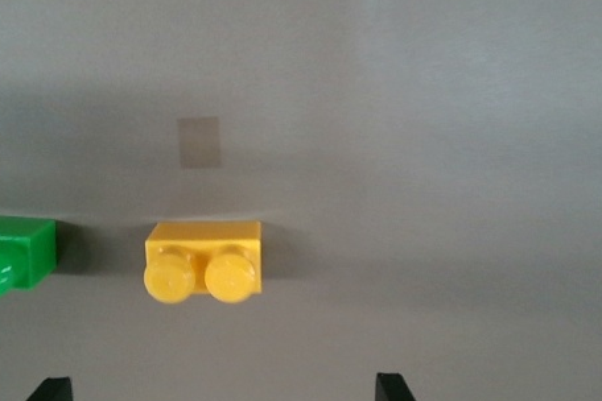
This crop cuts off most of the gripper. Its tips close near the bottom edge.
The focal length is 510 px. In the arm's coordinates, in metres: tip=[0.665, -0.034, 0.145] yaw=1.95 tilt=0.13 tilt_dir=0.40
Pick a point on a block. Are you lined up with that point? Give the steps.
Block: pixel (194, 257)
Where the gripper would land: (238, 269)
Offset right in the picture ≈ -0.024 m
Offset up in the picture ≈ 0.001 m
Picture right, in the arm's axes = (cos(yaw), sin(yaw)) = (cos(1.95), sin(1.95)) = (-0.370, 0.929)
Picture up, in the arm's axes = (-sin(yaw), cos(yaw)) = (-0.929, -0.370)
Move = offset right · picture right + offset up · picture up = -0.024 · (-0.370, 0.929) + 0.001 · (-0.929, -0.370) = (0.008, -0.023) m
Target = tip + move = (0.665, -0.034) + (0.008, -0.023) = (0.673, -0.057) m
Distance to move = √(0.008² + (-0.023)²) = 0.024 m
Lined up (within 0.02 m)? 0.024 ≥ 0.02, so no
